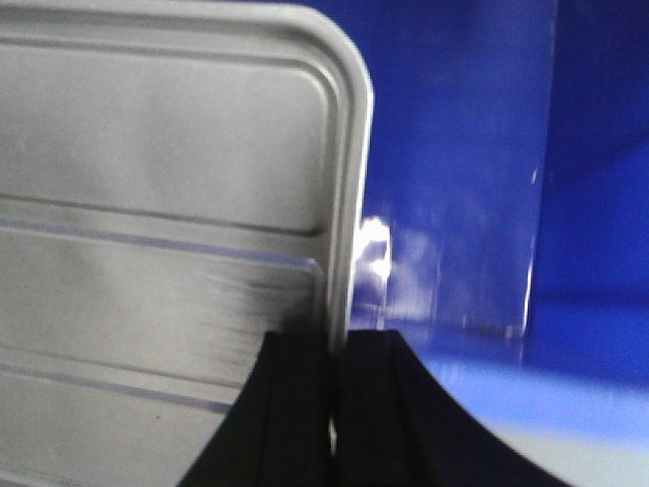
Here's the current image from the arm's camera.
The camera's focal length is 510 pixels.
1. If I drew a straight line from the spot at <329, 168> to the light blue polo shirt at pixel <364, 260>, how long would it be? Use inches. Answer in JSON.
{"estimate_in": null}
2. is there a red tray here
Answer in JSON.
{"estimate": false}
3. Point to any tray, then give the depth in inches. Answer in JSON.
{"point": [149, 202], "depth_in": 4.9}
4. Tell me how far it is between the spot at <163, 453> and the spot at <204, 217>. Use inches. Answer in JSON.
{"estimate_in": 2.5}
